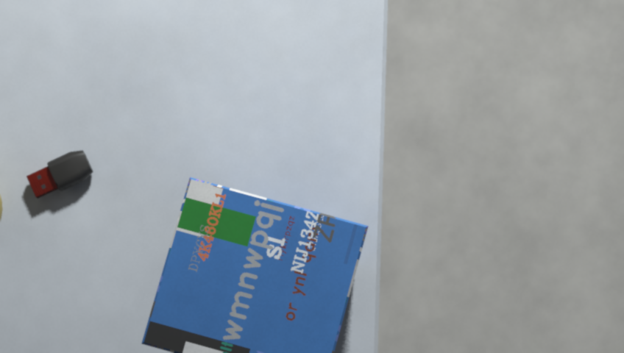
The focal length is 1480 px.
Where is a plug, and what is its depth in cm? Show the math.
Position in the image: (60, 173)
Opposite edges: (31, 187), (88, 161)
Size in pixels = √((88 - 31)² + (187 - 161)²) = 63 px
Physical size ≈ 3.1 cm
Depth = focal length × physical size / size in pixels = 1480 × 3.1 / 63 = 72.8 cm
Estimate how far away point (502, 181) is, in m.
1.39
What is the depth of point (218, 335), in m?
0.55
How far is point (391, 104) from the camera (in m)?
1.40
